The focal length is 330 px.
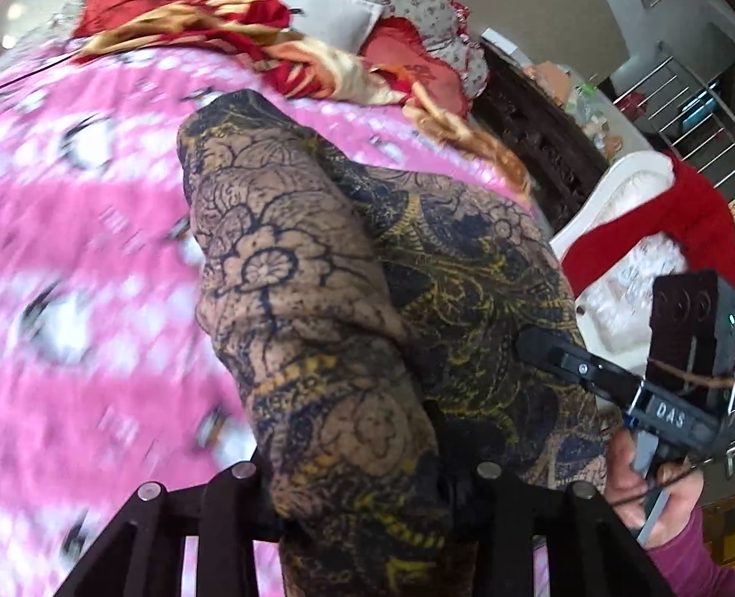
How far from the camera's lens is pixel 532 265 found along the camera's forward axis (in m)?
0.166

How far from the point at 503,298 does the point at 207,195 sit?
0.480 feet

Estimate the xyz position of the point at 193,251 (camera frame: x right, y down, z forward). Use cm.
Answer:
(-11.7, -3.4, 19.6)

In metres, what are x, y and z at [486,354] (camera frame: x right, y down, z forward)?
(0.058, 0.026, 0.149)

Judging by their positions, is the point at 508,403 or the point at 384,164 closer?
the point at 508,403

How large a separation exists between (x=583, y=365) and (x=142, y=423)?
23.5 cm

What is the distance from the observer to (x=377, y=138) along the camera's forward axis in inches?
12.71

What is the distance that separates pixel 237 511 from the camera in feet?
0.190

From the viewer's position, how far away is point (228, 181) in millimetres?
107

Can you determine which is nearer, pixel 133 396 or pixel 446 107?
pixel 133 396

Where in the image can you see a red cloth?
[657, 227]

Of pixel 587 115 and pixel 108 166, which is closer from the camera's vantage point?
pixel 108 166

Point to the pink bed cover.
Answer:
(70, 259)

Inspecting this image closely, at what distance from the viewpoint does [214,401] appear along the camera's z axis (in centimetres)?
16.3

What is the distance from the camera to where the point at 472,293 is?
0.160m

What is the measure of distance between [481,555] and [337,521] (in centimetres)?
3.4

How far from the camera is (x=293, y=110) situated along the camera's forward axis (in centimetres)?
27.8

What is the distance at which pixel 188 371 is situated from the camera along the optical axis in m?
0.163
